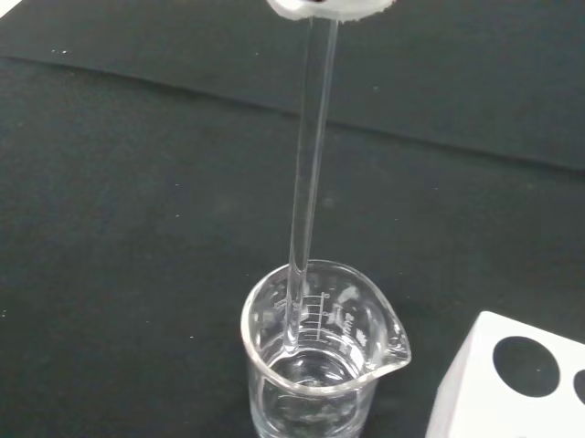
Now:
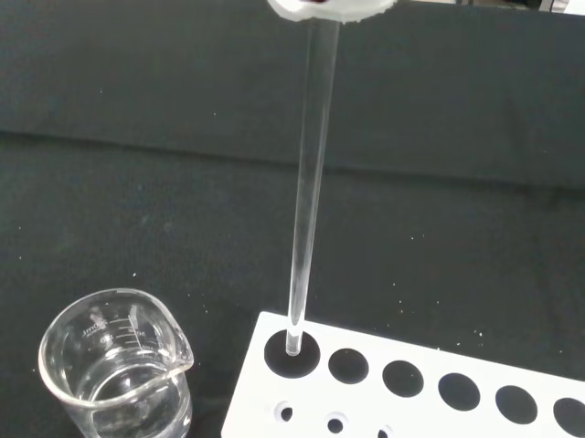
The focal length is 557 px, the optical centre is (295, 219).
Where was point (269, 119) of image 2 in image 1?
[434, 98]
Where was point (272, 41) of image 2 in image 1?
[435, 15]
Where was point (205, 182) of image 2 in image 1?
[366, 158]
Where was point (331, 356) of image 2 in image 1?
[574, 376]
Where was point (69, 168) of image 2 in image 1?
[225, 129]
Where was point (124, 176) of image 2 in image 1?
[281, 144]
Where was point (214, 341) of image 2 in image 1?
hidden
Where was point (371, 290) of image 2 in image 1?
[564, 301]
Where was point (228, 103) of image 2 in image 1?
[388, 77]
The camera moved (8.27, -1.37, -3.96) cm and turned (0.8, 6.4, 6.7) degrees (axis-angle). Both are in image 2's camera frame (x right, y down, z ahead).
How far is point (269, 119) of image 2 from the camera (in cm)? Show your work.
In image 1: (434, 98)
Lens distortion: small
Without the rotation = (434, 98) rotated by (-0.8, -6.4, -6.7) degrees = (355, 97)
Disparity in x = 355 - 269 = 86 px
Pixels from centre = 355 - 295 = 60 px
Depth = (focal length · move right - pixels from centre · move ahead) / disparity = (557 · 8.27 - 60 · (-3.96)) / 86 = (4606.39 - (-237.6)) / 86 = 4843.99 / 86 = 56.3 cm
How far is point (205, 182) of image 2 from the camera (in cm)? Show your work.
In image 1: (366, 158)
Lens distortion: small
Without the rotation = (366, 158) rotated by (-0.8, -6.4, -6.7) degrees = (296, 162)
Disparity in x = 296 - 205 = 91 px
Pixels from centre = 296 - 295 = 1 px
Depth = (focal length · move right - pixels from centre · move ahead) / disparity = (557 · 8.27 - 1 · (-3.96)) / 91 = (4606.39 - (-3.96)) / 91 = 4610.35 / 91 = 50.7 cm
